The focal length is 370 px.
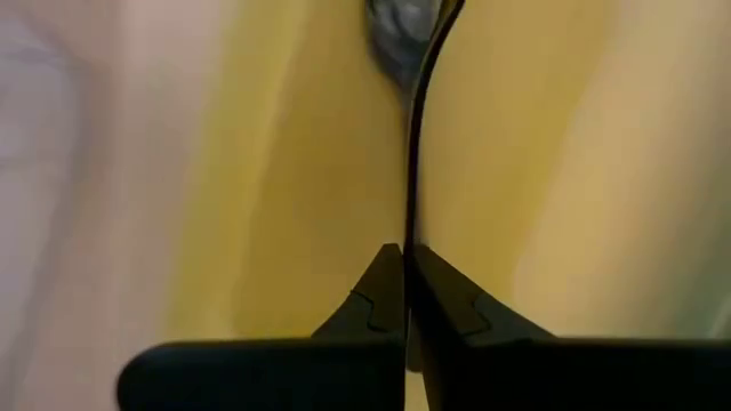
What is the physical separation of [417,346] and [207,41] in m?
0.109

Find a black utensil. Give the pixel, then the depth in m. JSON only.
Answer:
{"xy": [414, 150], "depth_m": 0.137}

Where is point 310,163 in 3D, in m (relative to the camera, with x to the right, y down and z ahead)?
(-0.019, -0.015, 0.131)

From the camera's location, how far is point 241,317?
0.459 ft

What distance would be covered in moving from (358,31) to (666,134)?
0.460 feet

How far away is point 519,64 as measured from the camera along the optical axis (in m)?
0.138

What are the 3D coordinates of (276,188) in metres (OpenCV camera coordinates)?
(-0.030, -0.007, 0.131)

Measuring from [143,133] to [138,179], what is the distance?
15mm

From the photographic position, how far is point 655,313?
181 mm

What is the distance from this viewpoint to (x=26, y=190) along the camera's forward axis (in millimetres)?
116

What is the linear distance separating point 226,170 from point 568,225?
14.1 cm

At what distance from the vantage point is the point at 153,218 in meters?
0.125

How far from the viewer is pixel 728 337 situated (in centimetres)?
19.8

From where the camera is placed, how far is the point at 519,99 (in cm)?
14.1

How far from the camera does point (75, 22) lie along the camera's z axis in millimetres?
108

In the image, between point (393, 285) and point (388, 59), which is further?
point (388, 59)

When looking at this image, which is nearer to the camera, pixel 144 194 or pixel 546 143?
pixel 144 194

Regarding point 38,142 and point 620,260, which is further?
point 620,260
